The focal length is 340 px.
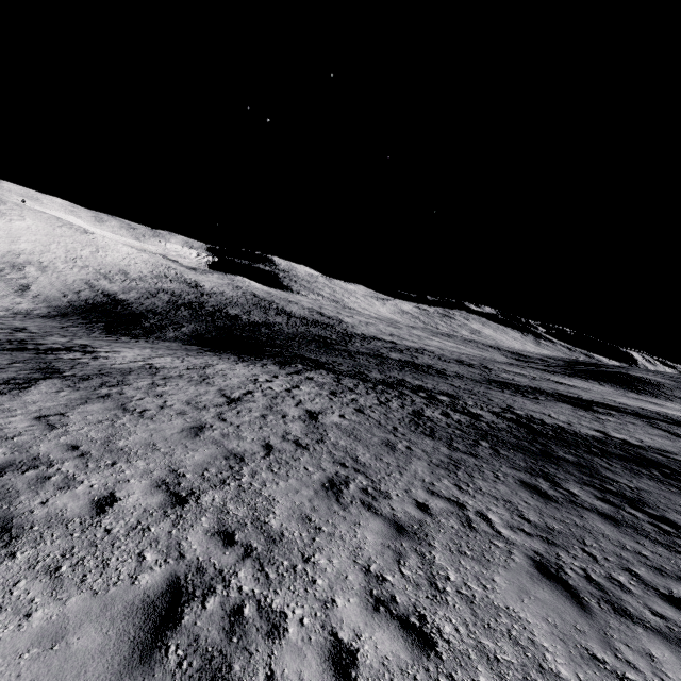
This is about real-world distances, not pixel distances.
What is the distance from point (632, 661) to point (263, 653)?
14.9 ft

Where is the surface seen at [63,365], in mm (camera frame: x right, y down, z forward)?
(-11537, 1041, 14172)

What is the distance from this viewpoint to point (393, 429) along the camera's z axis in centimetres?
1327

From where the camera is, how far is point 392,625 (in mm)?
4070

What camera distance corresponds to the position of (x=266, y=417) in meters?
11.7

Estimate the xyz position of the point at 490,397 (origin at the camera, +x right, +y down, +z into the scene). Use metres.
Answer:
(11.09, 4.22, 25.25)

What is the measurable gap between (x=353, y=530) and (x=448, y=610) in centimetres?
186

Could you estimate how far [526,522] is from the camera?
739 cm

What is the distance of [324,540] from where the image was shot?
5.45 metres

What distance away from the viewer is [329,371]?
27953 millimetres

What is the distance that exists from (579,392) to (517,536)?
38.0 meters

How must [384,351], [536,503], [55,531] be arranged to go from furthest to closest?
[384,351]
[536,503]
[55,531]

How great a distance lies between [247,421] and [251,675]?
797 centimetres

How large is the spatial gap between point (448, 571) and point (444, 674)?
1794mm

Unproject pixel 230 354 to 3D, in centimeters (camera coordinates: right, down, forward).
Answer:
(-1120, 146, 3462)

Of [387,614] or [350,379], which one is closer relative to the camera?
[387,614]

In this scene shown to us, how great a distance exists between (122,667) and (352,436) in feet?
28.5

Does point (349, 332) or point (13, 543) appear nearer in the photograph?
point (13, 543)

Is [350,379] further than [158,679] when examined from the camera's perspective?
Yes

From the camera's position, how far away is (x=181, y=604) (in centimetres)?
376

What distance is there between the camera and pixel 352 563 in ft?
16.5

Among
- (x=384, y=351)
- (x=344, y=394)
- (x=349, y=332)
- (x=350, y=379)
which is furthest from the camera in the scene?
(x=349, y=332)

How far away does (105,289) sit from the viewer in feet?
246
